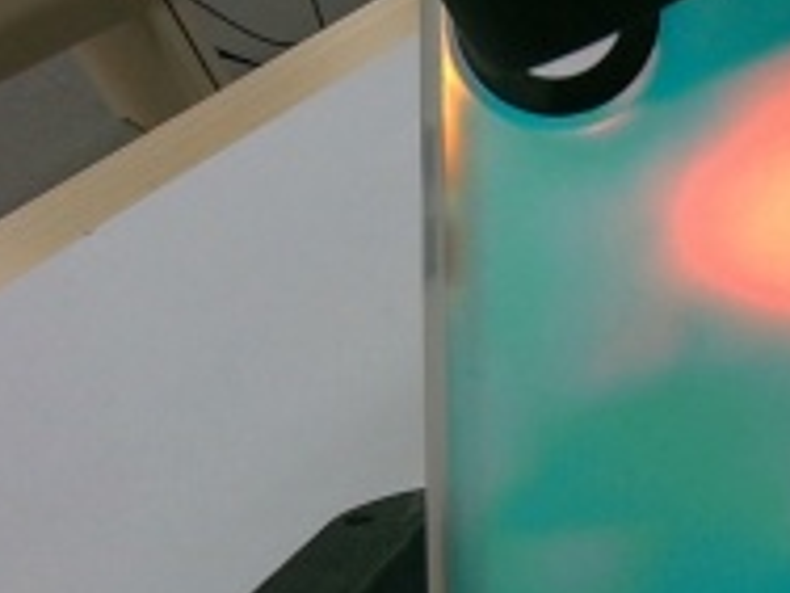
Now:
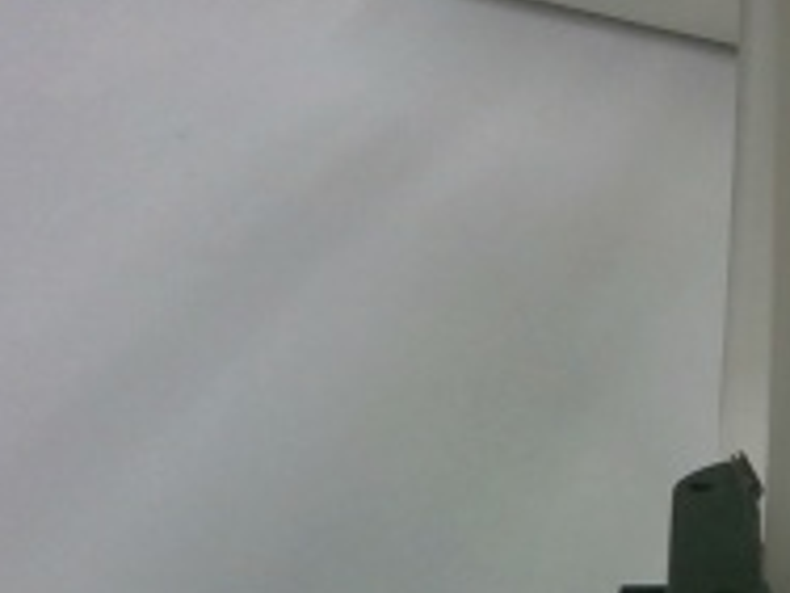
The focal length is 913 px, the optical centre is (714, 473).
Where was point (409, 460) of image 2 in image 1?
hidden
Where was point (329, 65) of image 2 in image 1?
hidden
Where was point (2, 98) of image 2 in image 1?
[331, 165]
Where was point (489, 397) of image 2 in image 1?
hidden
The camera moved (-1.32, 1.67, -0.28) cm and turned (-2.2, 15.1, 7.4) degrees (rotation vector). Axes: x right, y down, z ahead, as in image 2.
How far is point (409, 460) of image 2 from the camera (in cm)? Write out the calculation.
Match in image 1: hidden, so can't triangulate
Depth by eye ≈ 20.6 cm
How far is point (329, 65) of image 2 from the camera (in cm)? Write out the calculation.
Match in image 1: hidden, so can't triangulate
Depth by eye ≈ 29.9 cm
